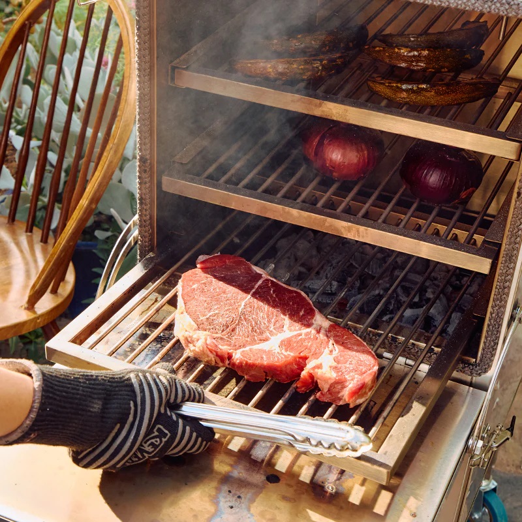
Tell me the distance from the viewpoint to the surface at (498, 140).
109.7 centimetres.
Tell me the distance from the viewpoint to the surface at (82, 434).
105.2 centimetres.
Tell me the distance from the viewpoint to the charred plantain at (434, 91).
122.4 centimetres.
Tell me the distance from the viewpoint to the charred red onion at (441, 173).
130.1 centimetres.
Tell me the distance from the viewpoint to the surface at (365, 1).
144.7 centimetres.
Tell me the distance from the viewpoint to the raw marbled steak.
122.0 centimetres.
depth of the surface at (511, 273)
113.4 centimetres.
Depth estimate for the metal tongs, please.
105.4 centimetres.
